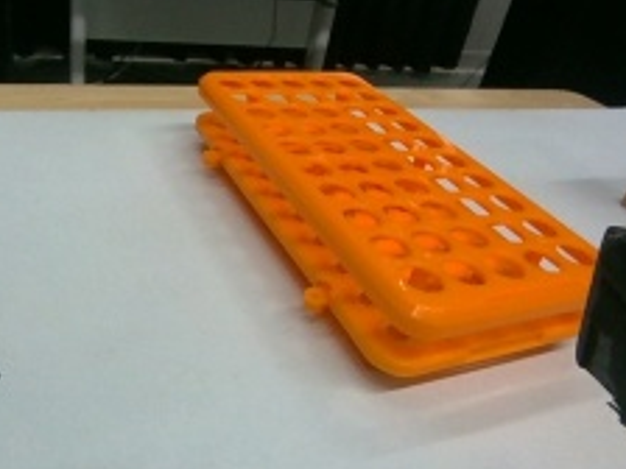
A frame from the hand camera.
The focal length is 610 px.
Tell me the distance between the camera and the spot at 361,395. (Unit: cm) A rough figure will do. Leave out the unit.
26

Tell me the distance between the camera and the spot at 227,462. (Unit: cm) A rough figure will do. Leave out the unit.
21

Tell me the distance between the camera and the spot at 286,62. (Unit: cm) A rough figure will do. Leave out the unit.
235

